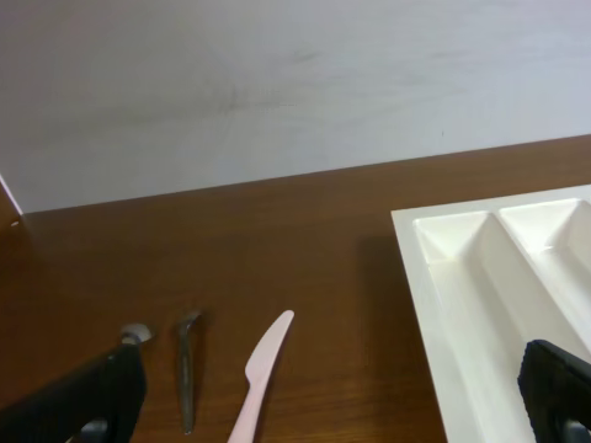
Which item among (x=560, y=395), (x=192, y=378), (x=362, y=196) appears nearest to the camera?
(x=560, y=395)

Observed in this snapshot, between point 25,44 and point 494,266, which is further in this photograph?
point 25,44

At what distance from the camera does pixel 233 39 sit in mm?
548

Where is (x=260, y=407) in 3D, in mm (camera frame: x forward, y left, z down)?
(282, 24, 131)

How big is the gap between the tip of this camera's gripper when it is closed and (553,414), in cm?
4.9

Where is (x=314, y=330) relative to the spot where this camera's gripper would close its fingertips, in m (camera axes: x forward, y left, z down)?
(0.240, -0.008, 0.057)

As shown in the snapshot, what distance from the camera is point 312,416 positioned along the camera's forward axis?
267 millimetres

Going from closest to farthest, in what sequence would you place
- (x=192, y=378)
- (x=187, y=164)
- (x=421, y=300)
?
(x=421, y=300)
(x=192, y=378)
(x=187, y=164)

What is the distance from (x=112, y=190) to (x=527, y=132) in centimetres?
66.1

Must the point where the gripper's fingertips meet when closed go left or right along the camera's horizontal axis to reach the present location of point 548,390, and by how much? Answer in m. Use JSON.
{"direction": "right", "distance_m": 0.045}

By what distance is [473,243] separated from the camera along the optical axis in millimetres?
354

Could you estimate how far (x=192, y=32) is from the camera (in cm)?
54.9

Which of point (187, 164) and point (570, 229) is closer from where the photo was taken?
point (570, 229)

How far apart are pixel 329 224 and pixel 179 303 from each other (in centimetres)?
18.7

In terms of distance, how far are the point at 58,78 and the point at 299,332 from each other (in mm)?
523

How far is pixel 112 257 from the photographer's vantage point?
1.704 feet

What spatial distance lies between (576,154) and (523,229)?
25.2 centimetres

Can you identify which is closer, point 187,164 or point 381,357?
point 381,357

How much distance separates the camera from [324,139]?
603 millimetres

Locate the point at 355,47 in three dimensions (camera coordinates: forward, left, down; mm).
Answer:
(536, -81, -236)

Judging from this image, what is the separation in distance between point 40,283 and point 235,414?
343 millimetres

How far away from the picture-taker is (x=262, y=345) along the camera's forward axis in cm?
33.2

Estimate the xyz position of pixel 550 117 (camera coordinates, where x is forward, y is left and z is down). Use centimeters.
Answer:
(55.8, -38.0, -15.5)

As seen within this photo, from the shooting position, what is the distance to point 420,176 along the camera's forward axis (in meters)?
0.541

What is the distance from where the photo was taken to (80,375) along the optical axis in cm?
7.9

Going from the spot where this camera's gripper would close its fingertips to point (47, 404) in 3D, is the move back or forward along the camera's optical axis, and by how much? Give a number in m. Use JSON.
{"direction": "back", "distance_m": 0.025}

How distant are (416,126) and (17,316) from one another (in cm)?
54.8
